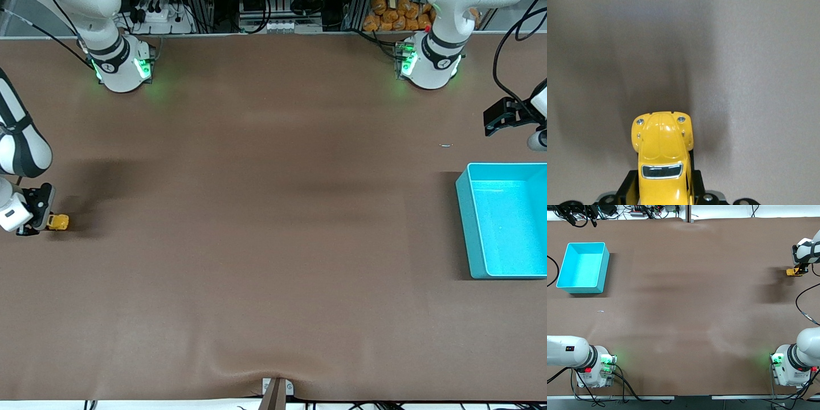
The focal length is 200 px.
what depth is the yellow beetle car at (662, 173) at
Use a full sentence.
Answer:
The estimated depth of the yellow beetle car at (662, 173) from the camera is 13.2 cm.
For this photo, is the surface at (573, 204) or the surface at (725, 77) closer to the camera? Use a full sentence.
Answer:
Depth-wise, of the surface at (573, 204) and the surface at (725, 77), the nearer is the surface at (573, 204).
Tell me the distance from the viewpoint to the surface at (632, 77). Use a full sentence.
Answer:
Along the camera's viewing axis, the surface at (632, 77) is 15.6 cm out.
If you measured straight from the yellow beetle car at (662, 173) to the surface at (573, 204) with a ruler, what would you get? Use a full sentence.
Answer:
Taking depth into account, the yellow beetle car at (662, 173) and the surface at (573, 204) are 5.3 cm apart.
